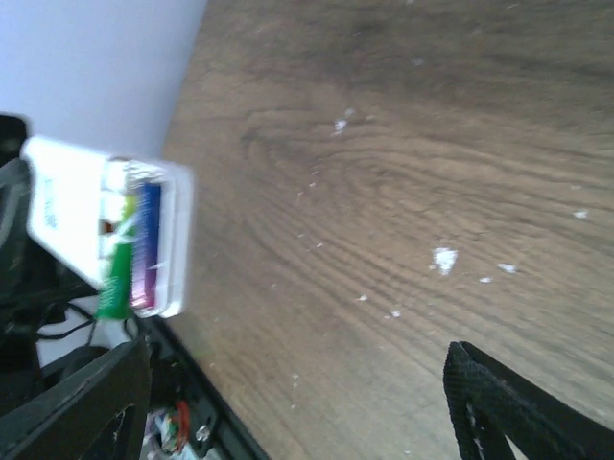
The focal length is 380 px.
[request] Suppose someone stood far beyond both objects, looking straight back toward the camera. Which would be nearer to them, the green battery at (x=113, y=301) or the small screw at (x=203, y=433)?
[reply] The small screw
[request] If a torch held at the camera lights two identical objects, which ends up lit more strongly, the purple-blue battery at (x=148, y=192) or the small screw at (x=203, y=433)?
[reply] The purple-blue battery
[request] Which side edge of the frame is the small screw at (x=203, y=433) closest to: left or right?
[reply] Left
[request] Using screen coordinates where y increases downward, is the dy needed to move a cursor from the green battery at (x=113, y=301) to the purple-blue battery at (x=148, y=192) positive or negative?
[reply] Negative
